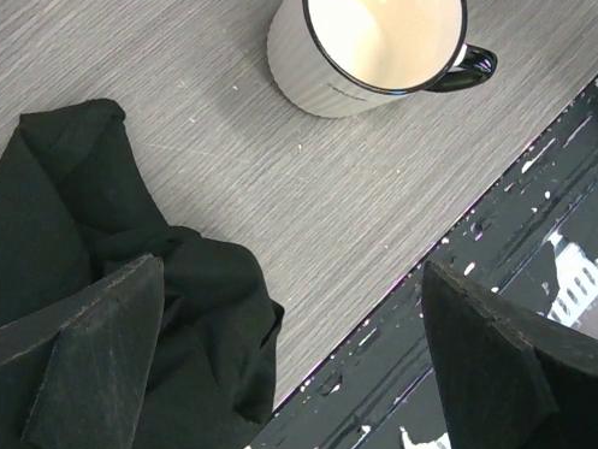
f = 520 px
The black rail near (536,228) is at a depth of 0.39m.
Seen from the camera, the white mug near (368,15) lies at a depth of 0.30m.
Along the optical axis, point (69,234) is offset behind point (101,399) by 0.15m.
Point (406,348) sits 0.37m from the camera.
Measured from the camera, point (5,284) is 0.25m away.
